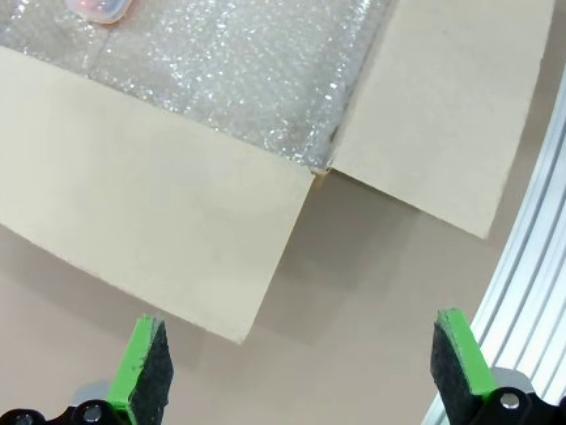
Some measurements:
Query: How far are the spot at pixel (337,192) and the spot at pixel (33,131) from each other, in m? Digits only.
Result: 0.243
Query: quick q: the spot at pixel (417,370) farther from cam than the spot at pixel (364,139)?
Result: yep
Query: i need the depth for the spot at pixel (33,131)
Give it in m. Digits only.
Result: 0.308
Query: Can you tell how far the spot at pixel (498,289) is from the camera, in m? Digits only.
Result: 0.514
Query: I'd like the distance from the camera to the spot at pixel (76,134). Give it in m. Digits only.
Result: 0.303
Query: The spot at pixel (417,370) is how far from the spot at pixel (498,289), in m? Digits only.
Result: 0.200
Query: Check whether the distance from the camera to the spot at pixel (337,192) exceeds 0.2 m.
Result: yep
